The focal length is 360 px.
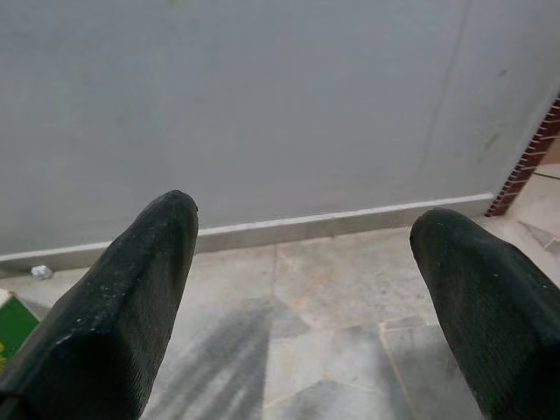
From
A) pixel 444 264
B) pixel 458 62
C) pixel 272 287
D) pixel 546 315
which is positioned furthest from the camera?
pixel 272 287

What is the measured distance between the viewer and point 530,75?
0.815 m

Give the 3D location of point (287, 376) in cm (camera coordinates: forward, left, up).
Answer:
(81.4, -1.7, -38.8)

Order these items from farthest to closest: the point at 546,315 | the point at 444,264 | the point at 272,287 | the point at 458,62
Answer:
the point at 272,287, the point at 458,62, the point at 444,264, the point at 546,315

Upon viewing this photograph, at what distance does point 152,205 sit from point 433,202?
3.541ft

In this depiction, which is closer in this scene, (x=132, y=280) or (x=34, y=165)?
(x=132, y=280)

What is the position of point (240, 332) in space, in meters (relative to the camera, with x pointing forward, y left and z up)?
(0.884, 0.099, -0.312)

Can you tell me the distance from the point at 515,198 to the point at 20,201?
1346 millimetres

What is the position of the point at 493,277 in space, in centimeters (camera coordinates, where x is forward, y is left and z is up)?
(6.8, -4.1, -1.3)

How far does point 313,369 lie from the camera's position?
82.2 cm

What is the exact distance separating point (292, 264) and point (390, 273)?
0.895 ft

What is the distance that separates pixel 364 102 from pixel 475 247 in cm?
77.5

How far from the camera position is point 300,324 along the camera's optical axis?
0.893 m

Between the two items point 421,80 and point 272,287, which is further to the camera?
point 272,287

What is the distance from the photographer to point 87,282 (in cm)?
6.1

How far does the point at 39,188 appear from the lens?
823mm

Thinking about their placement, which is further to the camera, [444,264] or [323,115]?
[323,115]

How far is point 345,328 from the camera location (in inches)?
34.76

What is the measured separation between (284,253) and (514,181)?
68.7 cm

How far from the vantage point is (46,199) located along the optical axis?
84.5 cm

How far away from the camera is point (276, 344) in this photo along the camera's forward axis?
86.2 centimetres

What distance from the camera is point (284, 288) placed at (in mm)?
962

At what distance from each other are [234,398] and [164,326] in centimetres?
81.7
